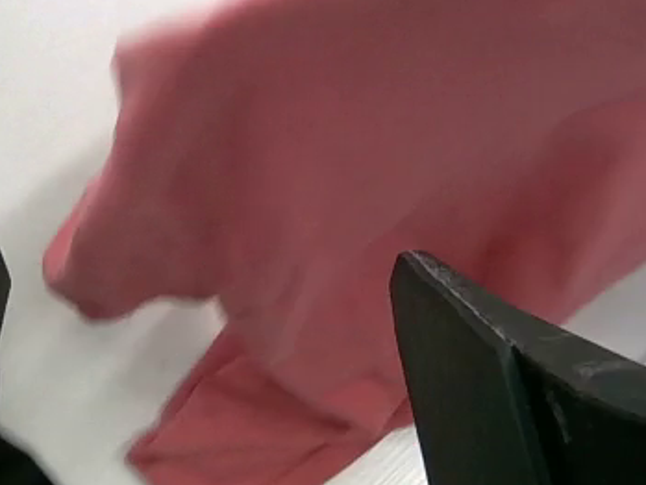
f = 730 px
<question>Estimate the camera's range to the spot at pixel (197, 411). (Unit: centimetres) Answer in JSON.</question>
<answer>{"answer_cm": 45.9}</answer>
<question>The spot at pixel (335, 454) is how far from the camera (centimetres)? Answer in JSON.</question>
<answer>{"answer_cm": 48.0}</answer>
<question>If I'm looking through this camera, how far away is the spot at pixel (261, 371) (centimetres)? Answer in JSON.</question>
<answer>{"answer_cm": 48.5}</answer>
<question>Can you tell how far the spot at pixel (223, 461) is from the camera (centimetres)? Answer in JSON.</question>
<answer>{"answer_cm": 46.0}</answer>
<question>I'd like the distance from the camera to the spot at pixel (489, 456). (Unit: centimetres) Answer in JSON.</question>
<answer>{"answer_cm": 10.2}</answer>
